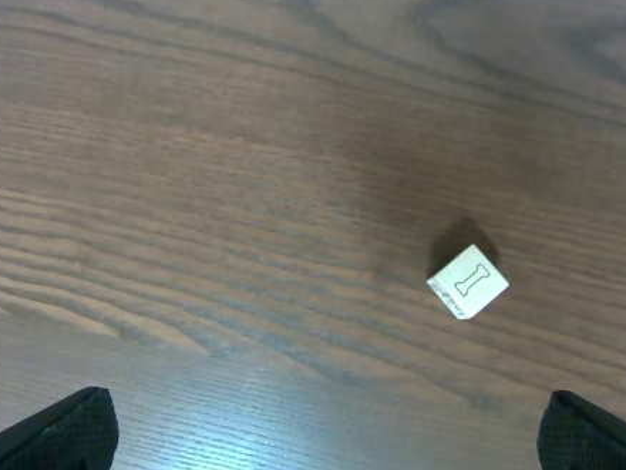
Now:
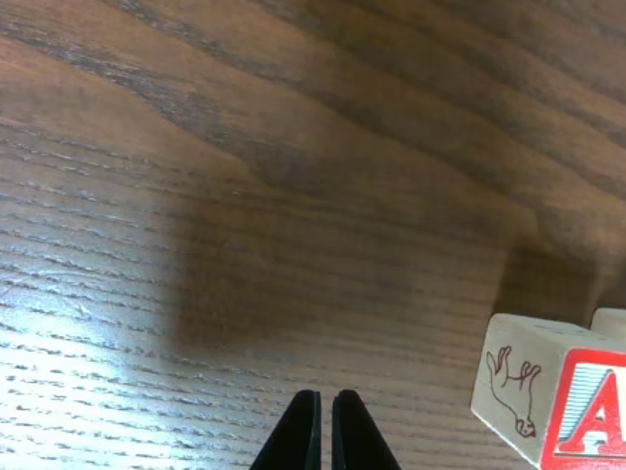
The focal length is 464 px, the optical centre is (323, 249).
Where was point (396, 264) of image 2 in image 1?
[535, 441]
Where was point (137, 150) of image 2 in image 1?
[423, 397]
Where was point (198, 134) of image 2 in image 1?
[445, 389]
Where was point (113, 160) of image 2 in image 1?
[414, 402]
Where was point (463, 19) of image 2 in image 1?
[550, 331]
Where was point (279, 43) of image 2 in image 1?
[473, 351]
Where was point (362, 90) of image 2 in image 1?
[509, 366]
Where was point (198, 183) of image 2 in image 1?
[446, 409]
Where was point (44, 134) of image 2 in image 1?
[391, 394]
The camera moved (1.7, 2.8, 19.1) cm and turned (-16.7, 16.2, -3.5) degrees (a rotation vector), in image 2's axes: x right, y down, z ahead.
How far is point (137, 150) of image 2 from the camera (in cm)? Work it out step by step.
Match in image 1: (423, 397)
Lens distortion: small
Corrected for the turn = (423, 397) rotated by (16.7, -16.2, 3.5) degrees = (283, 256)
Shift in x = 283 - 137 = 146 px
Pixels from centre = 283 - 323 = -40 px
Depth = (focal length · move right - pixels from centre · move ahead) / shift = (464 · 1.7 - (-40) · 19.1) / 146 = (788.8 - (-764)) / 146 = 1552.8 / 146 = 10.6 cm
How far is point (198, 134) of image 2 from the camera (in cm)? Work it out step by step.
Match in image 1: (445, 389)
Lens distortion: small
Corrected for the turn = (445, 389) rotated by (16.7, -16.2, 3.5) degrees = (304, 250)
Shift in y = 250 - 134 = 116 px
Pixels from centre = 250 - 249 = 1 px
Depth = (focal length · move down - pixels from centre · move ahead) / shift = (464 · 2.8 - 1 · 19.1) / 116 = (1299.2 - 19.1) / 116 = 1280.1 / 116 = 11.0 cm
